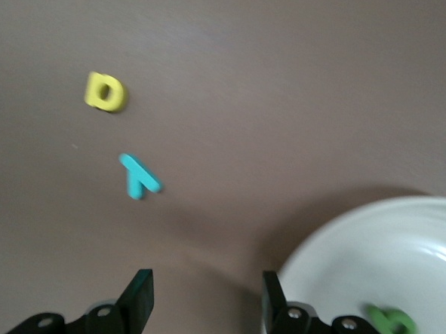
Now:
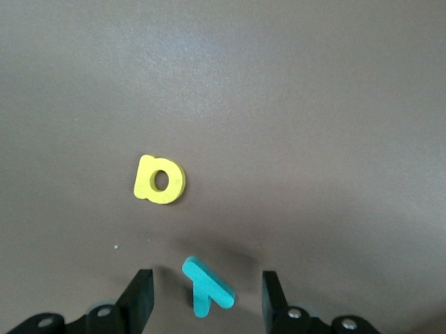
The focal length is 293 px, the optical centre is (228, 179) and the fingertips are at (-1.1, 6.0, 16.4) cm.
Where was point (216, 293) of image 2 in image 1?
[144, 179]
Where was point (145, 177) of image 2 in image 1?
[92, 88]
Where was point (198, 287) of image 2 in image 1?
[131, 174]
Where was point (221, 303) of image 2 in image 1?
[149, 187]
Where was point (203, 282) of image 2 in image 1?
[135, 171]
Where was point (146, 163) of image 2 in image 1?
[94, 78]
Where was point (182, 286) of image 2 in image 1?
[119, 172]
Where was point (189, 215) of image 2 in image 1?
[128, 122]
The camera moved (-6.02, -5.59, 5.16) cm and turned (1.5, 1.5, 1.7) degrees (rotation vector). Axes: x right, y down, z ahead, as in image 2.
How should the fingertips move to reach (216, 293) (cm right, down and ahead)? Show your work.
Same point in image 1: (144, 179)
Lens distortion: small
With the camera's turn undone = (144, 179) rotated by (-1.5, -1.5, -1.7) degrees = (136, 189)
Disparity in y = 189 - 293 = -104 px
Pixels from centre = 189 - 179 = 10 px
Depth = (focal length × move down - pixels from centre × move ahead) / disparity = (293 × (-5.59) - 10 × 5.16) / (-104) = (-1637.87 - 51.6) / (-104) = -1689.47 / (-104) = 16.2 cm
Right of the camera = (x - centre x) × depth / focal length = (216 - 228) × 16.2 / 293 = -0.7 cm
Down from the camera = (y - centre y) × depth / focal length = (293 - 179) × 16.2 / 293 = 6.3 cm
Offset = (right, down, depth) - fingertips = (-0.7, 6.3, 16.2) - (-1.1, 6.0, 16.4) = (0.4, 0.3, -0.2) cm
Would the fingertips close on that exact spot? yes
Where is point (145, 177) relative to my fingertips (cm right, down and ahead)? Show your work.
Same point in image 1: (92, 88)
Lens distortion: small
With the camera's turn undone = (92, 88) rotated by (-1.5, -1.5, -1.7) degrees = (81, 99)
Disparity in y = 99 - 177 = -78 px
Pixels from centre = 99 - 179 = -80 px
Depth = (focal length × move down - pixels from centre × move ahead) / disparity = (293 × (-5.59) - (-80) × 5.16) / (-78) = (-1637.87 - (-412.8)) / (-78) = -1225.07 / (-78) = 15.7 cm
Right of the camera = (x - centre x) × depth / focal length = (145 - 228) × 15.7 / 293 = -4.4 cm
Down from the camera = (y - centre y) × depth / focal length = (177 - 179) × 15.7 / 293 = -0.1 cm
Offset = (right, down, depth) - fingertips = (-4.4, -0.1, 15.7) - (-1.1, 6.0, 16.4) = (-3.3, -6.1, -0.7) cm
Would the fingertips close on that exact spot? no
